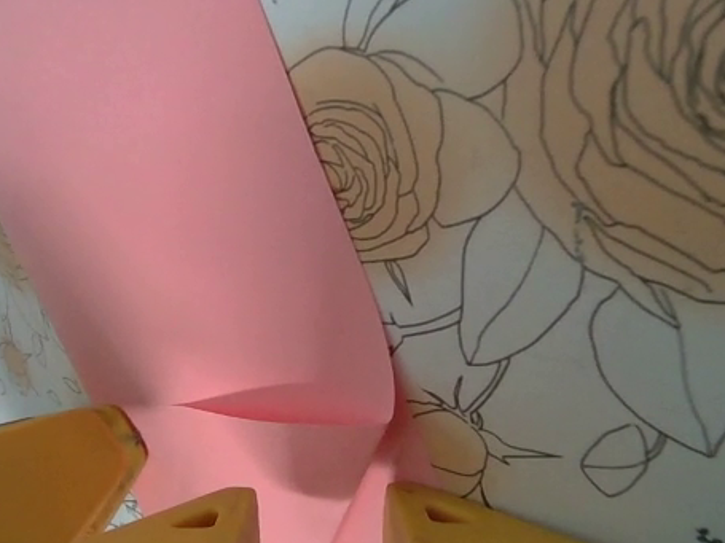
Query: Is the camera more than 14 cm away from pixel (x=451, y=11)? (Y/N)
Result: N
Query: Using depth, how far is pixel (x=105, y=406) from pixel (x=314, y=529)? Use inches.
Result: Just about 2.4 in.
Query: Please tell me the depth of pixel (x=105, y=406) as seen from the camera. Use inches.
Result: Depth: 5.4 in.
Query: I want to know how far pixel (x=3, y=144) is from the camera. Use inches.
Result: That's 5.0 in.
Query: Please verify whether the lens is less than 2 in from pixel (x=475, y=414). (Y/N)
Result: N
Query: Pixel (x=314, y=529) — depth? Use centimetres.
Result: It's roughly 10.8 cm from the lens.
